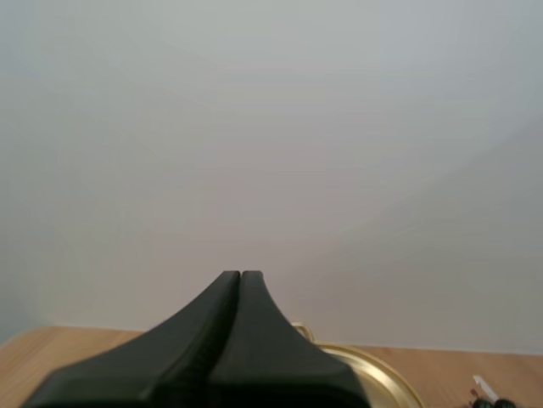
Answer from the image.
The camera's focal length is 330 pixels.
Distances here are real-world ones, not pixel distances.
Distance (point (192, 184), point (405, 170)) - 30.5cm
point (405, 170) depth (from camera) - 46.7cm
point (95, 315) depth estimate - 51.7cm
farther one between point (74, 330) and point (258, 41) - point (74, 330)
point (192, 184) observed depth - 47.5cm
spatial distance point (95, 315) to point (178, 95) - 36.6cm
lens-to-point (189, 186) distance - 47.6cm
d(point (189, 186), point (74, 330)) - 31.7cm
